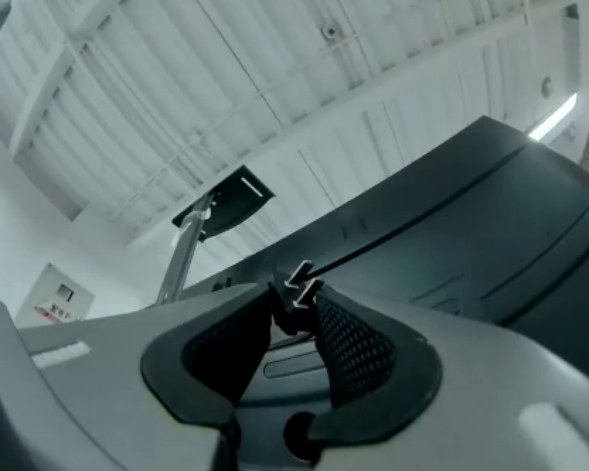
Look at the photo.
camera to the small black plug located at x=298, y=287 distance pls
A. 18.1 centimetres
B. 29.1 centimetres
C. 11.3 centimetres
D. 46.7 centimetres
Answer:
C.
Looking at this photo, what's the depth of point x=126, y=217?
A. 85.6 centimetres
B. 183.3 centimetres
Answer:
B.
Quick one: point x=295, y=159 or point x=460, y=277, which is farther out from the camera?
A. point x=460, y=277
B. point x=295, y=159
Answer:
B.
What's the distance from my viewpoint to point x=425, y=45?
A. 67.4 centimetres
B. 97.6 centimetres
C. 204.7 centimetres
D. 141.3 centimetres
Answer:
B.
Going by depth from the camera, is point x=419, y=26 the nearer one relative to point x=215, y=259?
A. Yes
B. No
Answer:
A.
